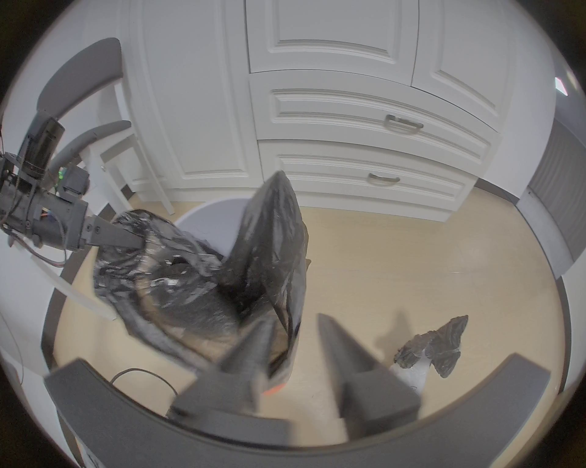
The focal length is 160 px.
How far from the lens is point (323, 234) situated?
0.52 m

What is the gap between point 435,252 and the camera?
453 mm

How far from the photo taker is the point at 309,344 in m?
0.32

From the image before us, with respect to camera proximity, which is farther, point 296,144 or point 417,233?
point 417,233

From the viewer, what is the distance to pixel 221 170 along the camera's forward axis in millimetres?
513

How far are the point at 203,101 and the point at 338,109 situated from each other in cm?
37.3

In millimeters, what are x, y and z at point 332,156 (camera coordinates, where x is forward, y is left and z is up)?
(429, -116, 230)

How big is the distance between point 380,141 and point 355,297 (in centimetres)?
42.6

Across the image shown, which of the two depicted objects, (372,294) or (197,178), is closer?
(372,294)

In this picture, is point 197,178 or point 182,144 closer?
point 182,144

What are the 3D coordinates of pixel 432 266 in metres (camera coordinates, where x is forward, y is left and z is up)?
(0.420, -0.469, -0.107)

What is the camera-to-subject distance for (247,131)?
39.6 centimetres

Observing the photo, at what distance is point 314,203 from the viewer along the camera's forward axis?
0.59 m

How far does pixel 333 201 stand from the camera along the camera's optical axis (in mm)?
566

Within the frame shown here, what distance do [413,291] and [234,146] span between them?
2.265 ft

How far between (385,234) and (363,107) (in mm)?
407

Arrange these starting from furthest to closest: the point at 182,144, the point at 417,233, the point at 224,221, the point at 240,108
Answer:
the point at 417,233 → the point at 182,144 → the point at 240,108 → the point at 224,221

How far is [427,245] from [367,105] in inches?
20.00

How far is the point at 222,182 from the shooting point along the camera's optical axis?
54.7 centimetres

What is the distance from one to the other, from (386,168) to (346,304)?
0.41 metres

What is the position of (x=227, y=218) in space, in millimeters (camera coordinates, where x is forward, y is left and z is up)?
(287, 124, 32)

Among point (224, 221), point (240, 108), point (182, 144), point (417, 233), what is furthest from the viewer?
point (417, 233)

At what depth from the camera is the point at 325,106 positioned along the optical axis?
0.32 meters
